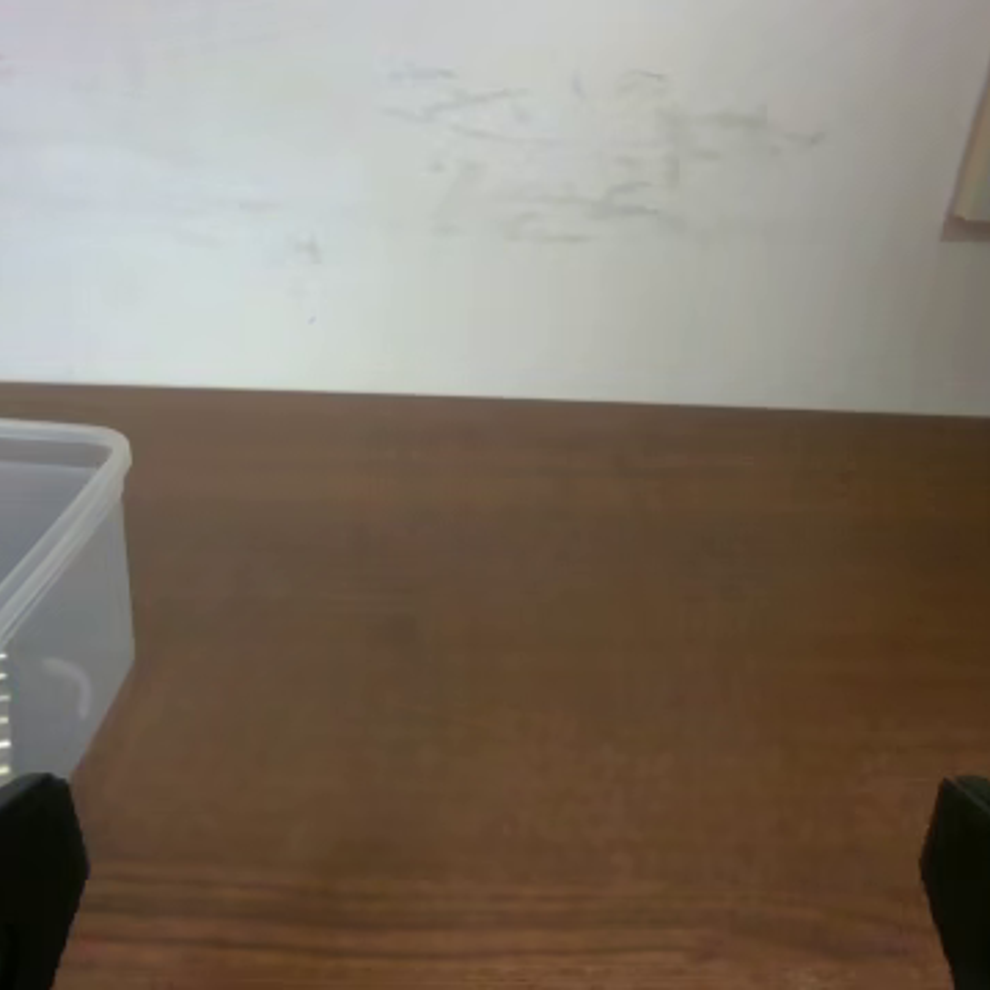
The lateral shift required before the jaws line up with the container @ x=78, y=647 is one hundred forty-two millimetres left.
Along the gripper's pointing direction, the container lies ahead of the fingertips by one hundred seventy-eight millimetres.
